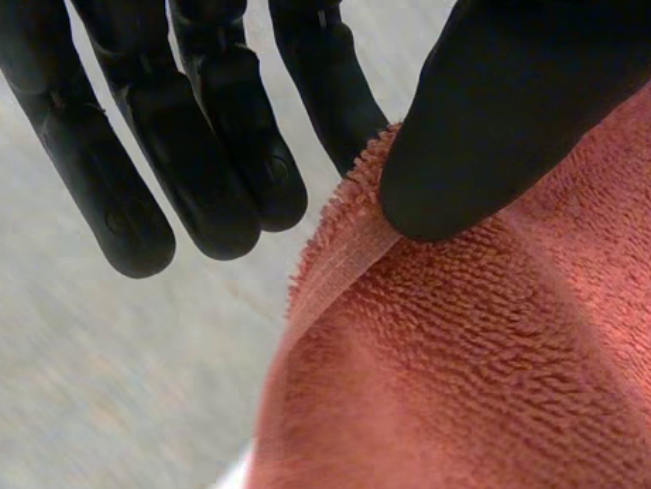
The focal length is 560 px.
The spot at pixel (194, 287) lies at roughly 622 mm from the camera.
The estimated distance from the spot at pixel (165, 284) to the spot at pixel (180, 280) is 16 mm.
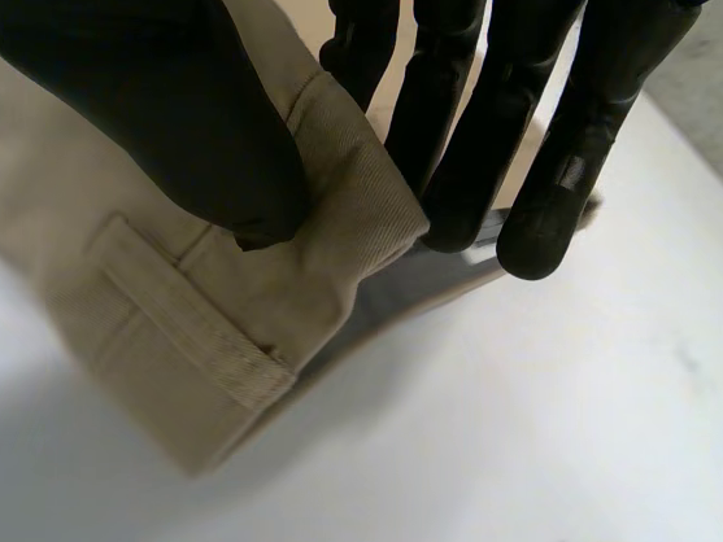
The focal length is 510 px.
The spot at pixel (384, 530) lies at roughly 168 mm from the camera.
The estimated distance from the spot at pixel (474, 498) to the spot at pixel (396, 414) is 43 mm.
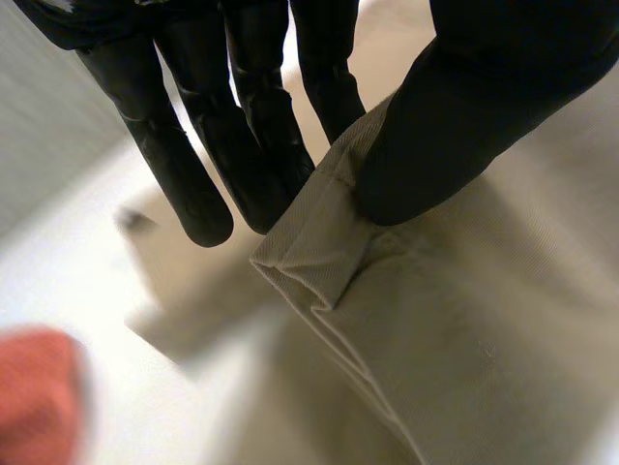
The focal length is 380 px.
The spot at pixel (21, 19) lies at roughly 565 mm from the camera.
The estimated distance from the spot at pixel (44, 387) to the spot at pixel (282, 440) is 183 mm.
